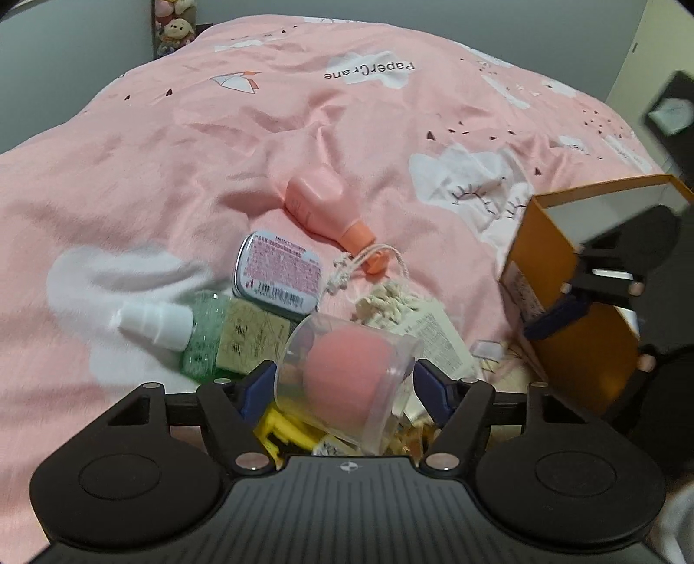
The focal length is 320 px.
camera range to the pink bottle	25.1 cm
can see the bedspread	yes
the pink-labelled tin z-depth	20.1 cm
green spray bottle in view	yes
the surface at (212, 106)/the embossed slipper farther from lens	not in view
